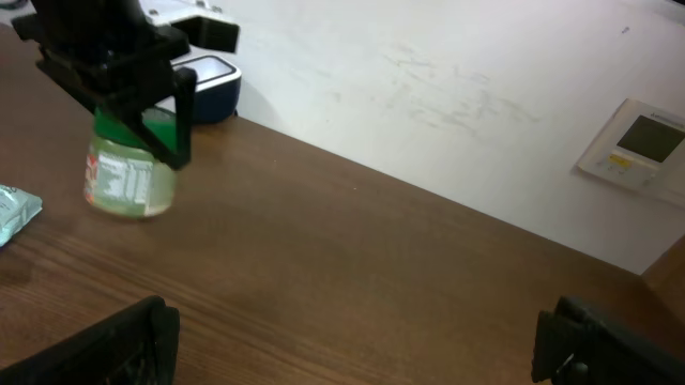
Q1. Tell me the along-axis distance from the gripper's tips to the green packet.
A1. 165 mm.

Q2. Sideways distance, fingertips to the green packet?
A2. Left by 249 mm.

